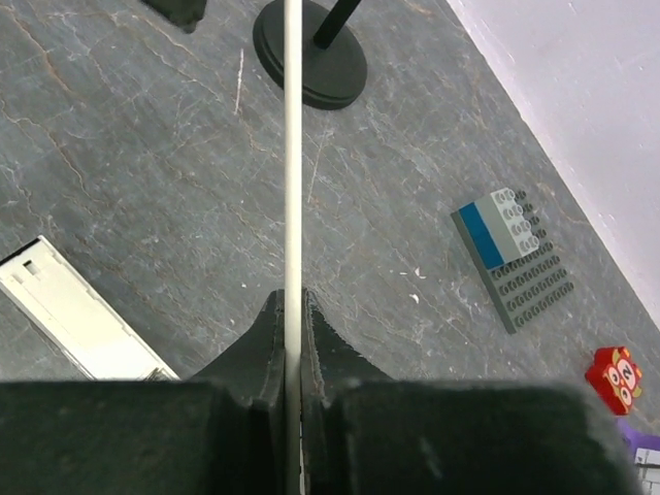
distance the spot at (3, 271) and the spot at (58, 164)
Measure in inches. 3.2 in
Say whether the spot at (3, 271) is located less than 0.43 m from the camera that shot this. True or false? true
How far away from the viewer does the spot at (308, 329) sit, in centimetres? 10.6 cm
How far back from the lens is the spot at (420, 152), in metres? 0.458 m
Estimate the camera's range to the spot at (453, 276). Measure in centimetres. 41.9 cm
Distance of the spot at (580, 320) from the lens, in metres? 0.514 m
